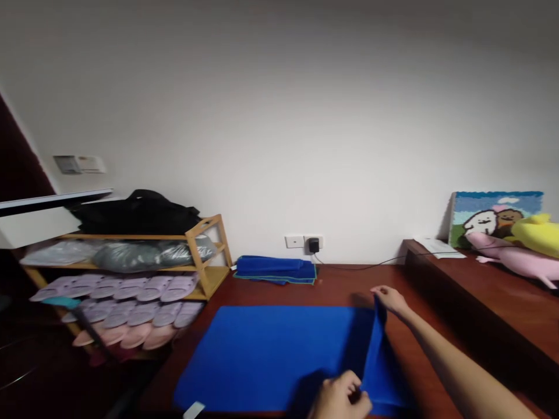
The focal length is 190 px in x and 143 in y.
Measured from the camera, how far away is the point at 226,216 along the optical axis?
1.08 metres

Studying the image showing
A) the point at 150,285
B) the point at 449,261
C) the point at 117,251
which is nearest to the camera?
the point at 449,261

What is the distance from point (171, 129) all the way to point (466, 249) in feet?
5.38

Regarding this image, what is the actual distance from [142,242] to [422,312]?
3.393 ft

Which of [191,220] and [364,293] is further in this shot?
[191,220]

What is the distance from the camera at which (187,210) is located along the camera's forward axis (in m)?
0.82

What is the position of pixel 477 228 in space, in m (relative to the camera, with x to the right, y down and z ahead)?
(0.809, 0.102, 0.684)

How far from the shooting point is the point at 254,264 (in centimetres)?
89.2

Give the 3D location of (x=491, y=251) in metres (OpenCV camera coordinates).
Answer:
(0.755, 0.200, 0.594)

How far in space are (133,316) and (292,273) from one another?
0.74 meters

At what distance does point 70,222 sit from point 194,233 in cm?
50.8

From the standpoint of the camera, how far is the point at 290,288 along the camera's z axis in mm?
754

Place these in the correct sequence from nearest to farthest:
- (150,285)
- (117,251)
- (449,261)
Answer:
(449,261) → (117,251) → (150,285)

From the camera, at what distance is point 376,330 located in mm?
460

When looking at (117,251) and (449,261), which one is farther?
(117,251)

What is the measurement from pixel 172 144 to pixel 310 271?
1144 mm

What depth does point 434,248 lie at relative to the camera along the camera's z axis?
0.70m

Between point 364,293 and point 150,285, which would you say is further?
point 150,285

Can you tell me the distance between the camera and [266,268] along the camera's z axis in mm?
860

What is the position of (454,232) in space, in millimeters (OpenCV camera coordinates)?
(730, 125, 708)

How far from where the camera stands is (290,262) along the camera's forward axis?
0.86 meters

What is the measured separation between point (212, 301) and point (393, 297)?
25.21 inches

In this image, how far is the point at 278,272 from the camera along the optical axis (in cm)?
83.3
